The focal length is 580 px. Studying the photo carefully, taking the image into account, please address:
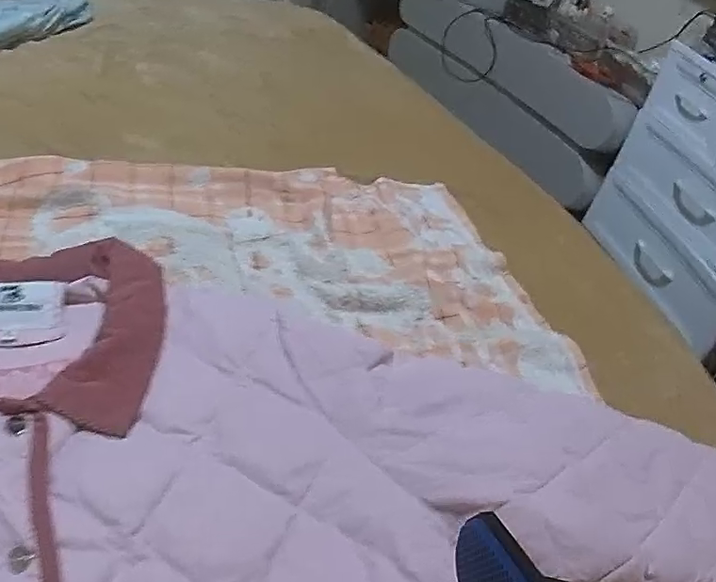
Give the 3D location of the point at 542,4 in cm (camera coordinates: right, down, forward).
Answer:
(74.4, -107.2, 192.8)

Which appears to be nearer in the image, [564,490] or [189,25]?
[564,490]

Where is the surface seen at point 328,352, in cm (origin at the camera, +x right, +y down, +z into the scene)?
(-2.2, 4.5, 42.5)

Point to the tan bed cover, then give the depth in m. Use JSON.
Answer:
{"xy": [199, 65], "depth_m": 0.944}

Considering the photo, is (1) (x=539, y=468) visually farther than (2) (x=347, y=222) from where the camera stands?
No

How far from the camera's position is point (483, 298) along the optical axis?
598 mm

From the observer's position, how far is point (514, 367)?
53.1 centimetres

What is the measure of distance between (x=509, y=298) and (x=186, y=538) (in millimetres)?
437

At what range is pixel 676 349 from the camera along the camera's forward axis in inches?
26.58

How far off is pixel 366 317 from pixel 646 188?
1.197m

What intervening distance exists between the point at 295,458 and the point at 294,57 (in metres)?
0.955

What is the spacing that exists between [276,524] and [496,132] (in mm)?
1686

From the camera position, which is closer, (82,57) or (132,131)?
(132,131)

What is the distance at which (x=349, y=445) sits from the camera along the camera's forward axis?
364 mm

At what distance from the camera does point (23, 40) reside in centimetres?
88.0

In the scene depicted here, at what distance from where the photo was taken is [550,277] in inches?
27.22

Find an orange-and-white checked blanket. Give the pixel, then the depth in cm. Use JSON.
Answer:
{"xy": [312, 234], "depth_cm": 58.2}

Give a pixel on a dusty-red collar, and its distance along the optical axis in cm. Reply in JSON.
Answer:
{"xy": [132, 347], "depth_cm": 36.8}

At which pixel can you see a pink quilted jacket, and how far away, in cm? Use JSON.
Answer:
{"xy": [218, 536], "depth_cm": 29.2}

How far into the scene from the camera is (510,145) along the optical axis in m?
1.740

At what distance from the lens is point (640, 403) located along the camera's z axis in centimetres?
55.9
